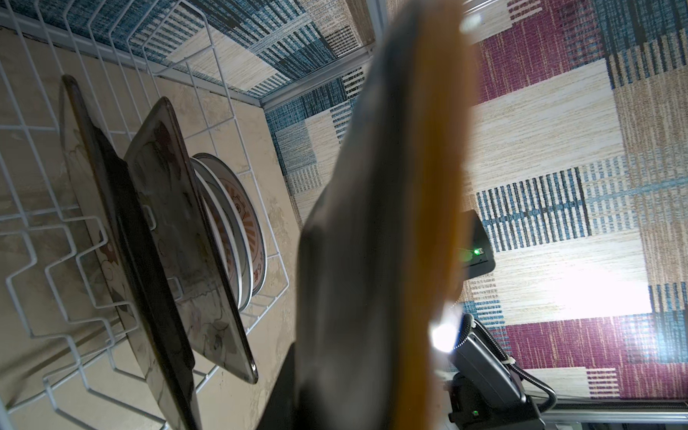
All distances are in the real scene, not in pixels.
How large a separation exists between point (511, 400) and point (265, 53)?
0.648 meters

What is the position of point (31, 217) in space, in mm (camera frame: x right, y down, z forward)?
(-314, 3, 235)

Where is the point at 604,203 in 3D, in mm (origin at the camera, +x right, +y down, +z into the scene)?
(607, -27, 649)

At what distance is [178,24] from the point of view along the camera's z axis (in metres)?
0.374

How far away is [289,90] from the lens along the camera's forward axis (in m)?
0.747

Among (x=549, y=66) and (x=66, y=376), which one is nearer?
(x=66, y=376)

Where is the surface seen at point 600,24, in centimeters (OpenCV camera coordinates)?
(54.7, -38.3, 58.8)

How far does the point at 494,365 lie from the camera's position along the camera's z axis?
364mm

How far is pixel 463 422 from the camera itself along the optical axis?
0.419 metres

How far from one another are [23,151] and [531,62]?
0.900 metres

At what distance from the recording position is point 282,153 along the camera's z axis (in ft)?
2.674

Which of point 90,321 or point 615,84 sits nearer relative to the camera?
point 90,321

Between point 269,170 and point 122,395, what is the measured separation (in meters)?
0.522

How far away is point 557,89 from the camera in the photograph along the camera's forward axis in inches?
24.67

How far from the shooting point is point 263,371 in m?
0.507

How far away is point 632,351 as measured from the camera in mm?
706

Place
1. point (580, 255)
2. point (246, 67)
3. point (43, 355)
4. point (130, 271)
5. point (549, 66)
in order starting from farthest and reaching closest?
point (580, 255) → point (549, 66) → point (246, 67) → point (43, 355) → point (130, 271)

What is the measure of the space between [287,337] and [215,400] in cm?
23.0

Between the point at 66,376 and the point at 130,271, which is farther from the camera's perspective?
the point at 66,376

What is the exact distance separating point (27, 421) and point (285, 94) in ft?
2.469

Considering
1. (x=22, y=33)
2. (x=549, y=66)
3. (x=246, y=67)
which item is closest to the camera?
(x=22, y=33)

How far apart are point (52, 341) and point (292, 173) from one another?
64.6 cm

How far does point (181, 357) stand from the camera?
0.079 meters
